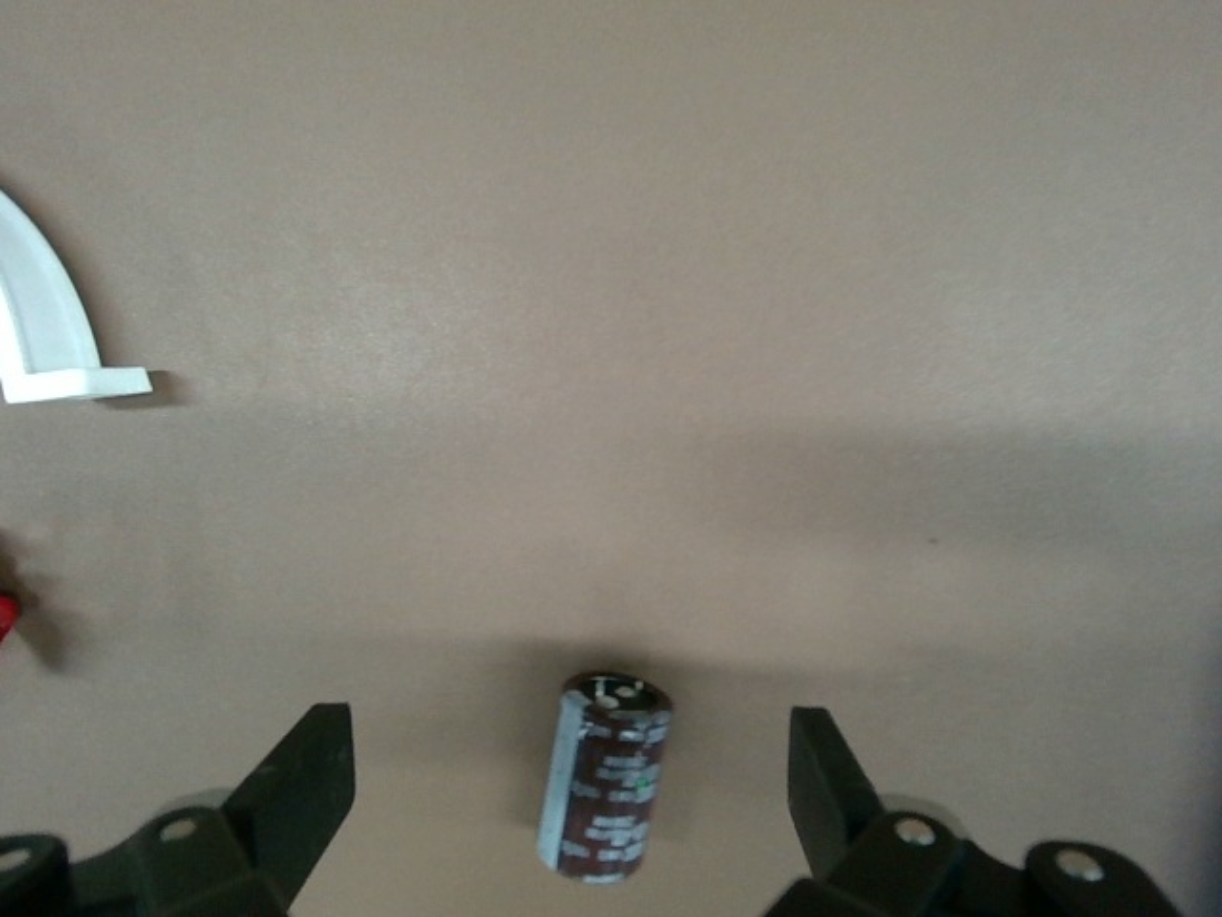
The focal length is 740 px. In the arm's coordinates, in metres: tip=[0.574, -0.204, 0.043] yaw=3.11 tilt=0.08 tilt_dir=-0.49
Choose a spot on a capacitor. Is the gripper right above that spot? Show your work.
Capacitor: pixel (611, 772)
Spot straight below the gripper: (584, 705)
Error right in the image ≈ 0.008 m
Error up in the image ≈ -0.017 m
Image right, in the arm's axes = (cos(yaw), sin(yaw)) = (cos(3.11), sin(3.11)) = (-1.000, 0.032)
Image up, in the arm's axes = (-sin(yaw), cos(yaw)) = (-0.032, -1.000)
Move = error right × image right + error up × image up = 0.008 × (-1.000, 0.032) + (-0.017) × (-0.032, -1.000) = (-0.007, 0.017) m
Goal = tip + move = (0.574, -0.204) + (-0.007, 0.017) = (0.567, -0.187) m
Distance to move = √((-0.007)² + 0.017²) = 0.018 m
Lined up (within 0.02 m)? 0.018 < 0.02, so yes
